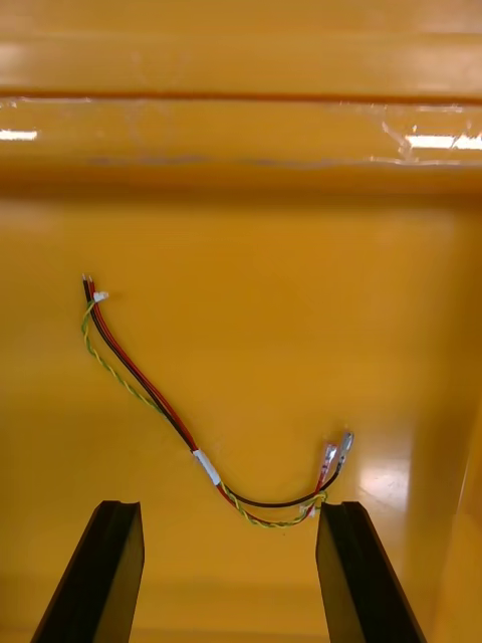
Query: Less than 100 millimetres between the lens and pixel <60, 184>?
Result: nope
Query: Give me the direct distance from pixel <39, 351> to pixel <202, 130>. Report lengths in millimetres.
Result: 141 millimetres
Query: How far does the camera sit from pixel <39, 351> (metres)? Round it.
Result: 0.20 metres
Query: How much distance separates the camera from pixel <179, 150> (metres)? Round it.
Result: 0.11 metres
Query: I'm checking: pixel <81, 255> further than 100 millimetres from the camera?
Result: yep
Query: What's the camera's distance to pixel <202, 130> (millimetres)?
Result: 109 millimetres
